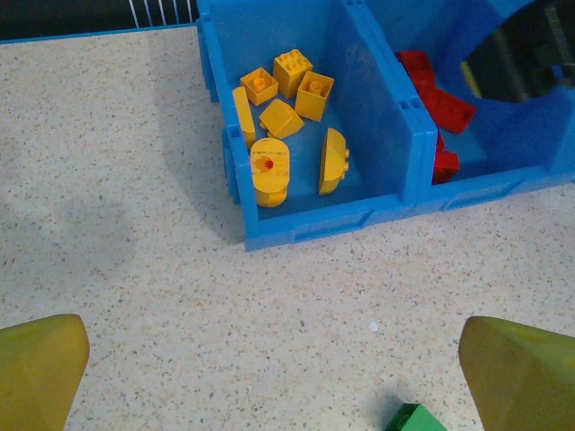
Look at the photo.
- Horizontal alignment with the yellow lego located at (314, 91) requires moving which way, left or right?
- I'd say right.
- You're looking through the wrist camera. How would you move to aim straight at the low blue plastic tray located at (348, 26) in centimeters?
- Just 7.3 centimeters to the right and 5.7 centimeters up.
- how far ahead along the gripper direction is the low blue plastic tray
Report lengths in centimeters.
- The low blue plastic tray: 33.7 centimeters.
- How far must I push the gripper forward so the fingertips line up with the yellow lego located at (314, 91) in centimeters?
- 34.6 centimeters forward.
